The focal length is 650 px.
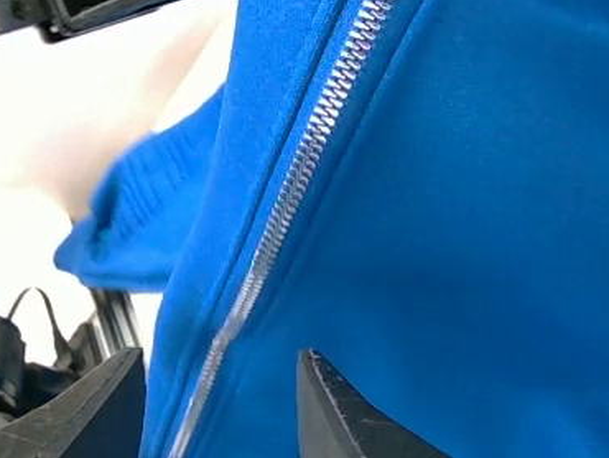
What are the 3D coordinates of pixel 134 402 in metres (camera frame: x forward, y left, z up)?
(0.132, 0.036, -0.037)

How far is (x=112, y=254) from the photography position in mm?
600

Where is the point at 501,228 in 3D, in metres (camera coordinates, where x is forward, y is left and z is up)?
(0.193, -0.056, 0.000)

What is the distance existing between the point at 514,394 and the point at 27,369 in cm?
42.1

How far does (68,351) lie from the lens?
60.6 cm

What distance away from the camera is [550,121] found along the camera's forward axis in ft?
0.611

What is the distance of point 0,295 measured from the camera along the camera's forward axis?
30.65 inches

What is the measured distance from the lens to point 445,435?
21.9 cm

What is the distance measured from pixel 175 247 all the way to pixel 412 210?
376 millimetres

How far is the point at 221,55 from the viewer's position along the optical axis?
67.0 centimetres

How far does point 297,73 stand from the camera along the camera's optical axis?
162mm

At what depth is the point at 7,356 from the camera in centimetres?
47.1

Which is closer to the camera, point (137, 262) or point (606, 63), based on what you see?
point (606, 63)

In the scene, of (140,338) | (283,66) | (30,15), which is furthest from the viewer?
(140,338)

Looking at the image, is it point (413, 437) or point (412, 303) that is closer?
point (413, 437)

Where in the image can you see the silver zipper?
[288,214]

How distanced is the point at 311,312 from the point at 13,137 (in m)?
0.596

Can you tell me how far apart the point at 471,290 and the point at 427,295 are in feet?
0.044
